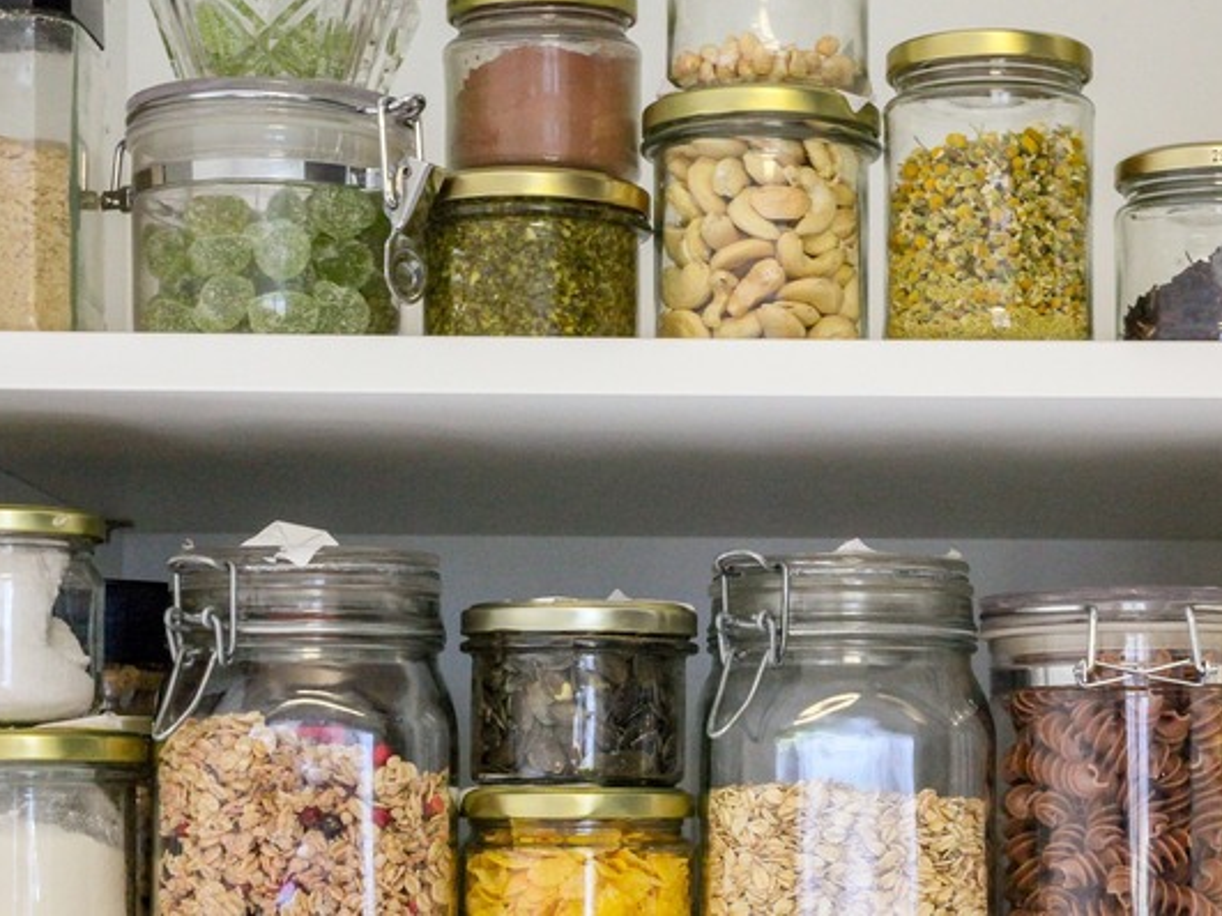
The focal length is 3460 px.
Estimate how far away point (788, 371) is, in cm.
118.6
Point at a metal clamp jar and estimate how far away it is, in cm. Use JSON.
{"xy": [272, 205], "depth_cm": 122.8}
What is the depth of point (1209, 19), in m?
1.558
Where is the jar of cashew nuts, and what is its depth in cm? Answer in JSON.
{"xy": [760, 210], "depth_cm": 123.0}
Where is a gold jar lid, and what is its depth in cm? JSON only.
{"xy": [576, 804], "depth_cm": 122.0}
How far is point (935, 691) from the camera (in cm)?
125.7
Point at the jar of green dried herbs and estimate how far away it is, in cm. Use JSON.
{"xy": [990, 187], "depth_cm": 123.5}
